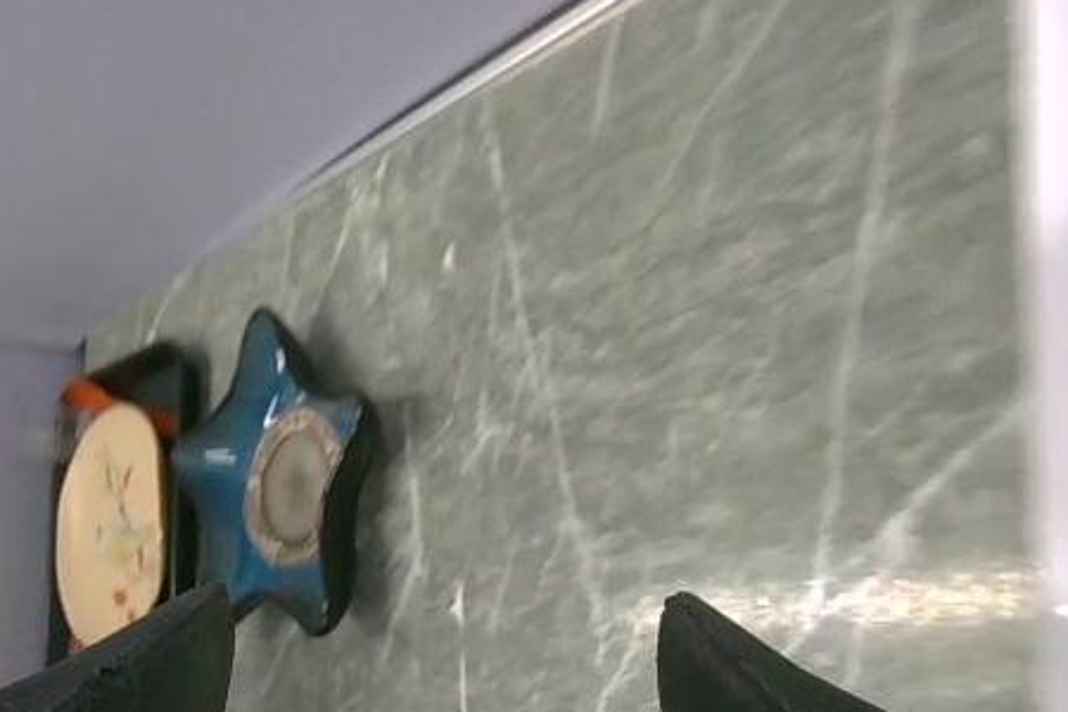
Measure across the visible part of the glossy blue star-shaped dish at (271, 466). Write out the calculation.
True size ≈ 17.8 cm
Edge pixels: (245, 613), (293, 337)
Size in the image = √((293 − 245)² + (613 − 337)²) = 280 px
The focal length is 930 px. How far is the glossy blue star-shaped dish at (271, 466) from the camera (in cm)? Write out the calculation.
Distance from the camera = focal length × true size / size in the image = 930 × 17.8 / 280 = 59.1 cm
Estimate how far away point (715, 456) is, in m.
0.402
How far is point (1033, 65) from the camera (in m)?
0.325
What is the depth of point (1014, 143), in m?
0.327
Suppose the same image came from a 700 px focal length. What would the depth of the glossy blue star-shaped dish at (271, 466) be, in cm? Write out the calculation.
Distance from the camera = focal length × true size / size in the image = 700 × 17.8 / 280 = 44.5 cm
